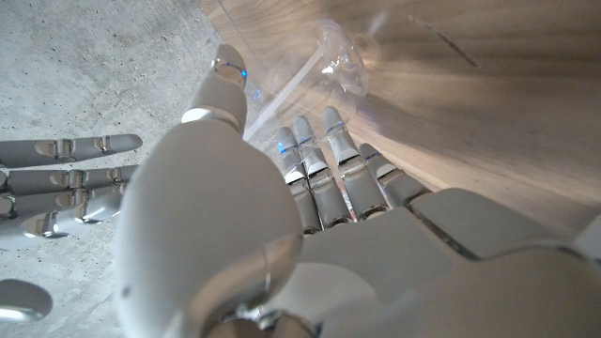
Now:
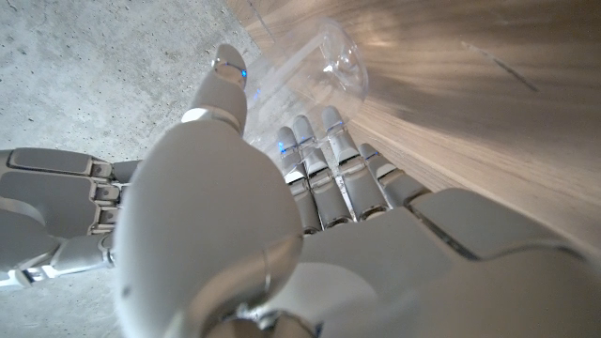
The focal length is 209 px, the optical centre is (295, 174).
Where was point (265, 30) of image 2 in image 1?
[227, 17]
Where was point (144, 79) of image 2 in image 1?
[86, 62]
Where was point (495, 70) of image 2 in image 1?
[439, 46]
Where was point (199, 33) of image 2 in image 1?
[155, 17]
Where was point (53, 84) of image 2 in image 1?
out of view
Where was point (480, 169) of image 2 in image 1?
[429, 155]
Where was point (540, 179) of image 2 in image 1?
[479, 160]
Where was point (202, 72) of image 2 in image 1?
[159, 60]
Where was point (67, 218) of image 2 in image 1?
out of view
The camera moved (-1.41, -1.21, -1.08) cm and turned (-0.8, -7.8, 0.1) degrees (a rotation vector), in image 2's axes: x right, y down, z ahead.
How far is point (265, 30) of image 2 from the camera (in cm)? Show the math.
In image 1: (227, 17)
Lens distortion: small, but non-square pixels can throw off triangulation
Estimated depth ≈ 39.2 cm
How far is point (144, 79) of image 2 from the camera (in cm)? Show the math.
In image 1: (86, 62)
Lens distortion: small, but non-square pixels can throw off triangulation
Estimated depth ≈ 53.3 cm
